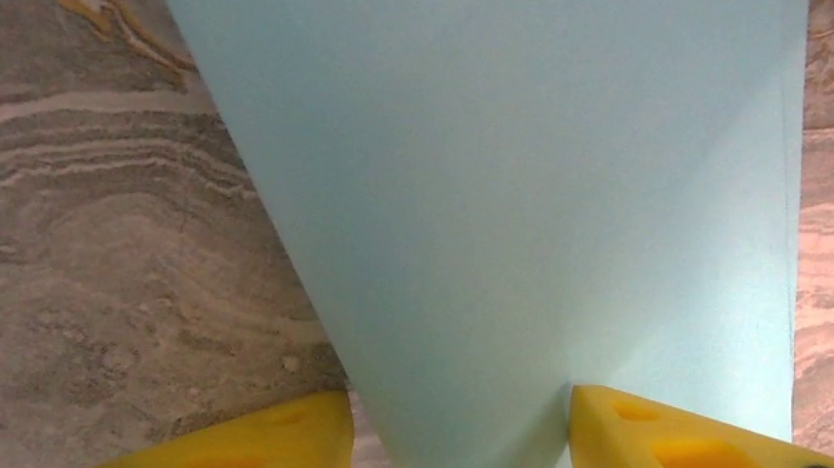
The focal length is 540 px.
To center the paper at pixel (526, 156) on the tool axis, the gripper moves 10 mm to the right and 44 mm up.
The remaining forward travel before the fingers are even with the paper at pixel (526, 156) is 1 centimetre.
